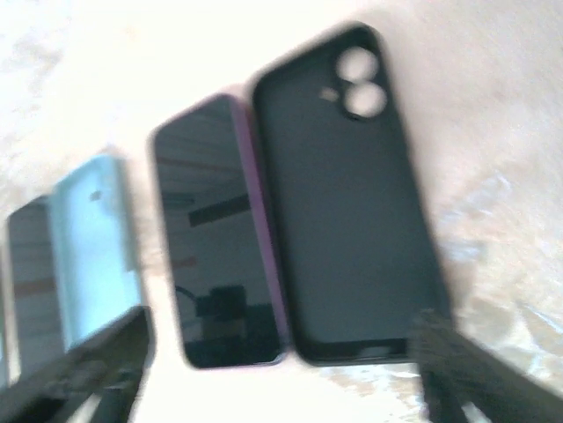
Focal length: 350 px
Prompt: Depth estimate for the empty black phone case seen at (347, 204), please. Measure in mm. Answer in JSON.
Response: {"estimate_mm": 163}

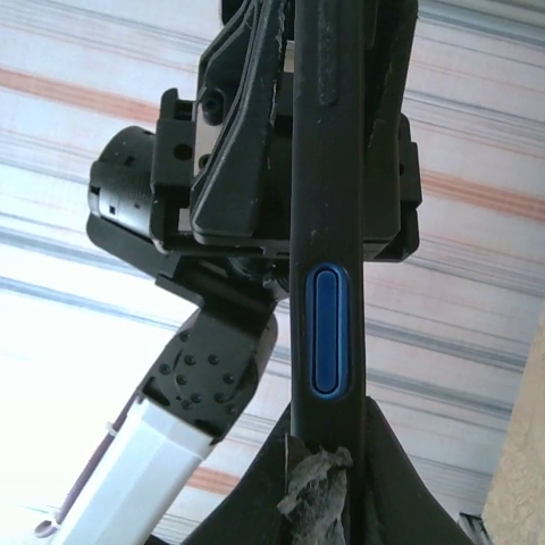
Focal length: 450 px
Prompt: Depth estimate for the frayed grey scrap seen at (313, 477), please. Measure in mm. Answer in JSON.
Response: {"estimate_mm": 66}

